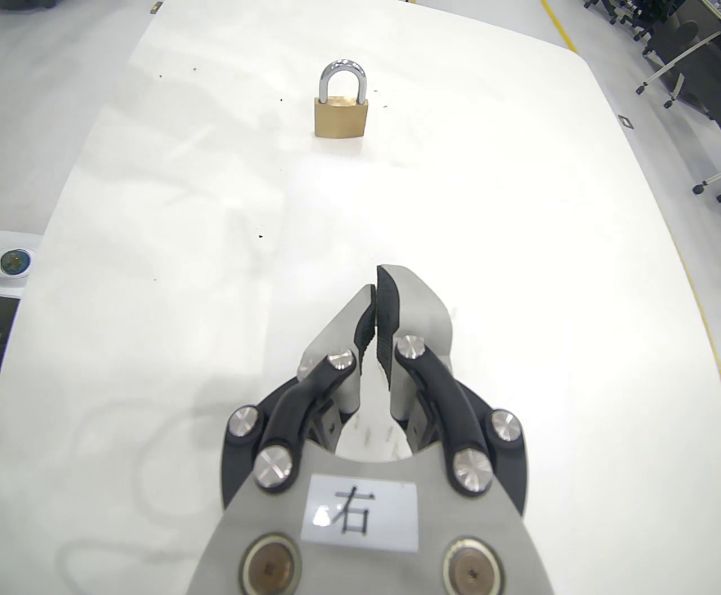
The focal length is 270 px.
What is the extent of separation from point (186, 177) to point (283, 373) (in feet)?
0.563

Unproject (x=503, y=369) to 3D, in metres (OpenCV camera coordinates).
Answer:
(0.102, 0.064, 0.190)

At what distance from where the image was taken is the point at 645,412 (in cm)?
19.8

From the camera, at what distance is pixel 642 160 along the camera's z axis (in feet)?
5.418

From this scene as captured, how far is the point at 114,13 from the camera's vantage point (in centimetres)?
120.9

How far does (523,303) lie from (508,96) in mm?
266

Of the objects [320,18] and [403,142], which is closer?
[403,142]

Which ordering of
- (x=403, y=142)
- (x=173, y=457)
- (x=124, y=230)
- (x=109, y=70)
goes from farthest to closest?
(x=109, y=70), (x=403, y=142), (x=124, y=230), (x=173, y=457)

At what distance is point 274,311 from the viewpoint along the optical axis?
18.0 centimetres

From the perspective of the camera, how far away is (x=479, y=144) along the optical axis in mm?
275

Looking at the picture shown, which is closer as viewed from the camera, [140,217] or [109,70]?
[140,217]

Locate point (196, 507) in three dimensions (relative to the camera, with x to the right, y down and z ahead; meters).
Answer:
(-0.091, 0.125, 0.135)

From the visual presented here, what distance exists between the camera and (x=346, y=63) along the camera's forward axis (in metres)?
0.199

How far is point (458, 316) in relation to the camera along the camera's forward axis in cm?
20.0

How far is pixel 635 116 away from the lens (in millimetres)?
1868

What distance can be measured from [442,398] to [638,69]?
3.990 meters

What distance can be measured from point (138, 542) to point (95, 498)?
0.112ft

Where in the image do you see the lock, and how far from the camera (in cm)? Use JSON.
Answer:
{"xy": [341, 116], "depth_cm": 22.6}
